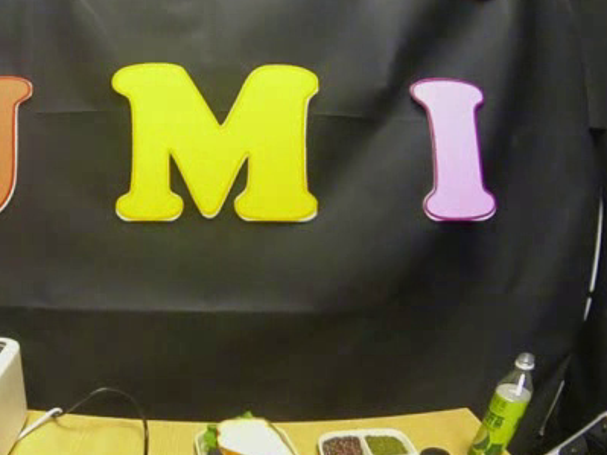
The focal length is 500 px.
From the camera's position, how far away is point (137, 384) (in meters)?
0.748

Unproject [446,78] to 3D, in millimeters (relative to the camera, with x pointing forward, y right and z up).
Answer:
(832, 286, 295)

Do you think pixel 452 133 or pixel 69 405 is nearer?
pixel 69 405

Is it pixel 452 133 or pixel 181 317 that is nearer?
pixel 181 317

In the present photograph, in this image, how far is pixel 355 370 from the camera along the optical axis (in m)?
0.858

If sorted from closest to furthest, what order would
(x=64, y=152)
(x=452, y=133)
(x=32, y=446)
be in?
1. (x=32, y=446)
2. (x=64, y=152)
3. (x=452, y=133)

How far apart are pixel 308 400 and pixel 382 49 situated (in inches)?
27.69

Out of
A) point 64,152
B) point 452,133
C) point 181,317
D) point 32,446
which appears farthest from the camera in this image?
point 452,133

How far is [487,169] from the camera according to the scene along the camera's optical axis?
0.874 m

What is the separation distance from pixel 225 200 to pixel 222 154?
0.265 ft

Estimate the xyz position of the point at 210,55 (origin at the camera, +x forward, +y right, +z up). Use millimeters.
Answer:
(719, -125, 307)

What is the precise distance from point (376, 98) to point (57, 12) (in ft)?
1.785

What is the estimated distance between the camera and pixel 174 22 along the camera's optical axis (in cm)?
69.5

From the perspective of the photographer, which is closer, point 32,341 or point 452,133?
point 32,341

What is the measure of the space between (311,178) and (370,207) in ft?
0.384

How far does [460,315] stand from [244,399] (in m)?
0.444

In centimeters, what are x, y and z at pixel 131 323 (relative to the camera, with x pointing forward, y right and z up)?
(72.9, -27.0, -17.6)

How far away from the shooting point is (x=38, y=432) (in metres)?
0.580

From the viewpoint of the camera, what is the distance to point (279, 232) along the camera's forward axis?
78.2cm

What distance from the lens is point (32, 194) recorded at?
26.10 inches

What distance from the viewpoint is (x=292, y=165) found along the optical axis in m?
0.777

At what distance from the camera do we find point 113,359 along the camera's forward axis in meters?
0.729

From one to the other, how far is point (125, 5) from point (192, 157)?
304 mm
